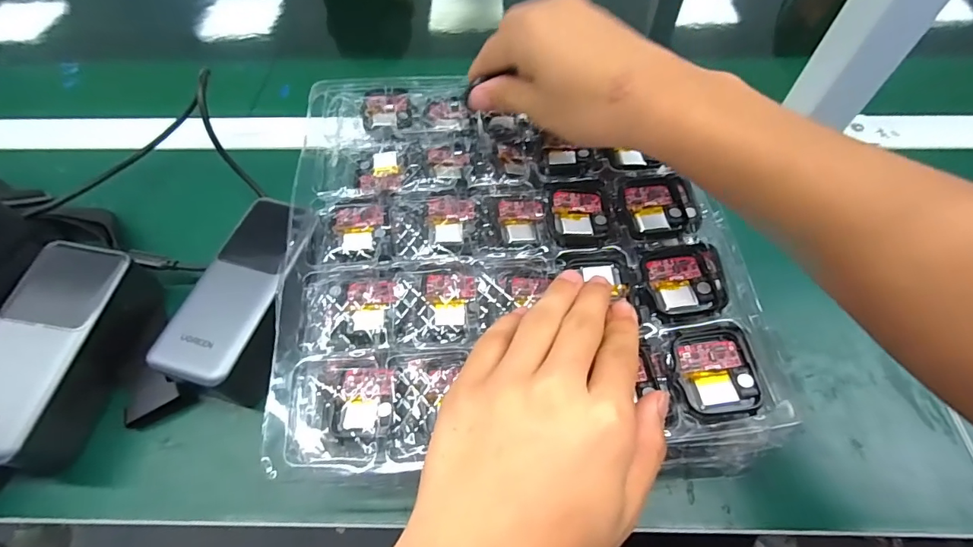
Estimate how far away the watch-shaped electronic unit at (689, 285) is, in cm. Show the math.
Opposite edges: (640, 293), (726, 293)
True size ≈ 5.1 cm
Size in pixels = 726 − 640 = 86 px
Focal length ≈ 460 px
Distance from the camera = focal length × true size / size in pixels = 460 × 5.1 / 86 = 27.3 cm
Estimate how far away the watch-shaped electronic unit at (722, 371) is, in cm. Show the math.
Opposite edges: (674, 372), (755, 372)
True size ≈ 4.3 cm
Size in pixels = 755 − 674 = 81 px
Distance from the camera = focal length × true size / size in pixels = 460 × 4.3 / 81 = 24.4 cm
